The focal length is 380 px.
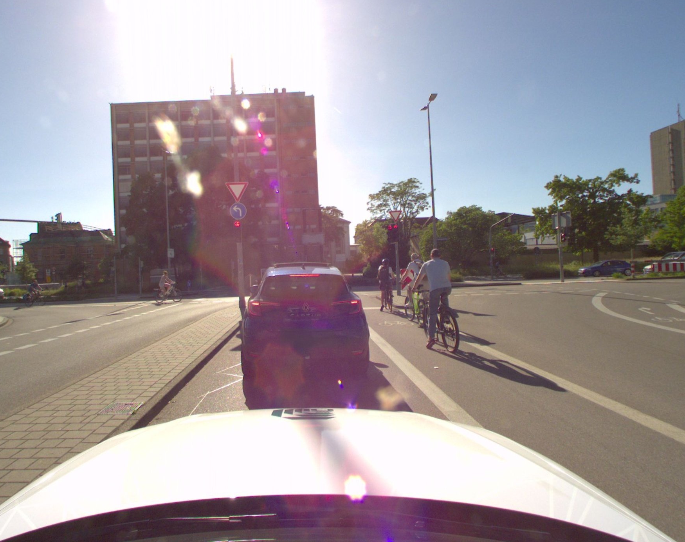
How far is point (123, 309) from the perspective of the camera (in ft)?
54.0

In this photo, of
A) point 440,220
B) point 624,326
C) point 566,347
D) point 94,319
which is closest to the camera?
point 566,347

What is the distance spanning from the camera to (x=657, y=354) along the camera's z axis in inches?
269

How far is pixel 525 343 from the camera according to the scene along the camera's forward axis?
773cm

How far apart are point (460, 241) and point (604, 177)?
22.2 meters

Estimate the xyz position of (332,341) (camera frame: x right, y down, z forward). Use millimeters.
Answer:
(-173, 915, 5001)

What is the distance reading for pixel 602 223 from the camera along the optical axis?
45.4m

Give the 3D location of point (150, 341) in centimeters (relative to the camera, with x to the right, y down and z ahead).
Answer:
(-378, 137, 705)

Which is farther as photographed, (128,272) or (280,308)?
(128,272)

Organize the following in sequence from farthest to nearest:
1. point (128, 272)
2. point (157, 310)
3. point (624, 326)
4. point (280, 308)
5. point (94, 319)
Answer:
point (128, 272)
point (157, 310)
point (94, 319)
point (624, 326)
point (280, 308)

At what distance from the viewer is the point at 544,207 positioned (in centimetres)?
5115

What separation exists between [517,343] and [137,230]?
51375 millimetres

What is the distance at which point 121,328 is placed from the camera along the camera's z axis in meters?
9.97

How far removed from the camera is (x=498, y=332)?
29.0 ft

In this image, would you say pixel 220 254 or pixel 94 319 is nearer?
pixel 94 319

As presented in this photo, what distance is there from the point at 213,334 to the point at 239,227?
155ft

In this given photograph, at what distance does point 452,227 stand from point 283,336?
42.0 m

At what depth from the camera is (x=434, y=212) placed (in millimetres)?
26345

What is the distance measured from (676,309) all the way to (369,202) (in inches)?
2368

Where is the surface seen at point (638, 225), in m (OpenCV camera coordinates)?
(32.90, -5.11, 47.30)

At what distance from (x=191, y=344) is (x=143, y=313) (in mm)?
9057

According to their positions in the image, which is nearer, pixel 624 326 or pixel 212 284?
pixel 624 326

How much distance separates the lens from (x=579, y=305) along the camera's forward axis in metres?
13.4
